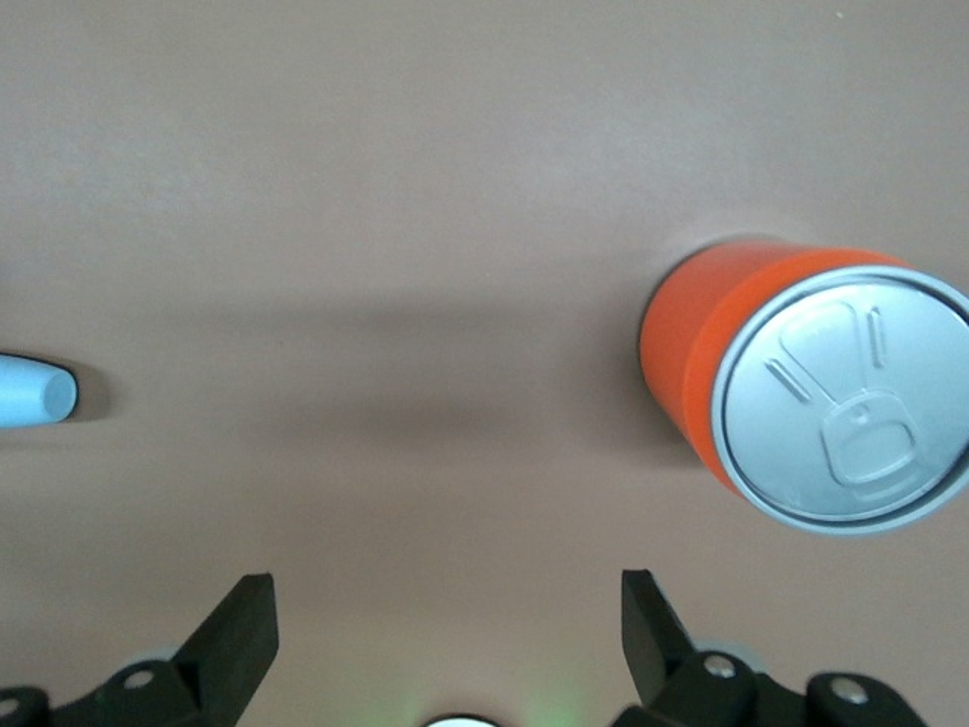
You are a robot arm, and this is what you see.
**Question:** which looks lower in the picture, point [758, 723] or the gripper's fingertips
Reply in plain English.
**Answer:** In the picture, point [758, 723] appears lower than the gripper's fingertips.

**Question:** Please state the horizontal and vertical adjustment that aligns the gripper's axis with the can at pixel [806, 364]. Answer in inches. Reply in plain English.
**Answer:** To center the can at pixel [806, 364] on the tool axis, the gripper moves 7.8 inches right and 1.6 inches up.

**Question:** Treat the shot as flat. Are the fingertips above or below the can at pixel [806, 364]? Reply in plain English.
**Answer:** The fingertips appear below the can at pixel [806, 364] in the shot.

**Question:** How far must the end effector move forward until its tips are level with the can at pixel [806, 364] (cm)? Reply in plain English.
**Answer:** In the gripper's forward direction, the gap from the tips to the can at pixel [806, 364] measures 18.0 centimeters.

